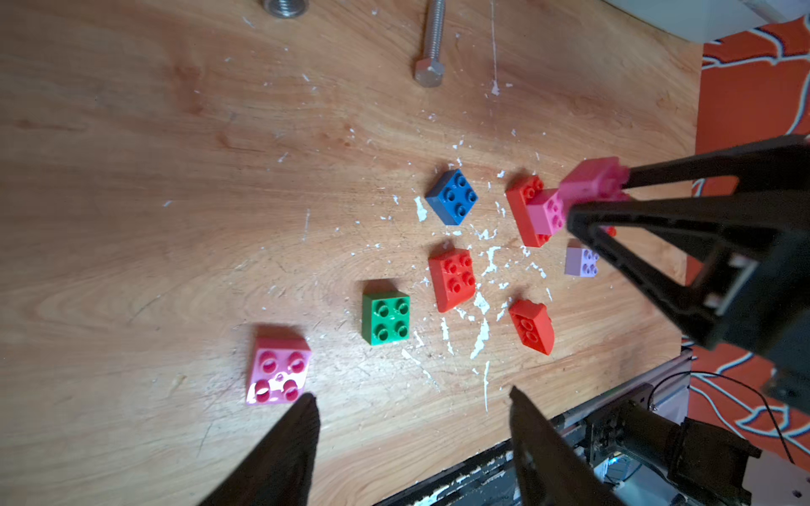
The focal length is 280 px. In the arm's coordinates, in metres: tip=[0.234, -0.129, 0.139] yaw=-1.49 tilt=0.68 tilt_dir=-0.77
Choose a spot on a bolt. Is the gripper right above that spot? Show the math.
Bolt: pixel (431, 44)
Going straight down, the gripper lands at: (318, 315)
Offset right in the image: about 0.086 m
Offset up in the image: about 0.192 m
Image right, in the arm's axes = (cos(yaw), sin(yaw)) = (cos(-1.49), sin(-1.49)) = (0.081, -0.997)
Image up, in the arm's axes = (-sin(yaw), cos(yaw)) = (0.997, 0.081)
Move = offset right * image right + offset up * image up = 0.086 * (0.081, -0.997) + 0.192 * (0.997, 0.081) = (0.198, -0.070) m
Target = tip + move = (0.234, -0.129) + (0.198, -0.070) = (0.432, -0.199) m
Length of the move = sqrt(0.198^2 + (-0.070)^2) = 0.210 m
Lined up (within 0.02 m)? 0.210 >= 0.02, so no
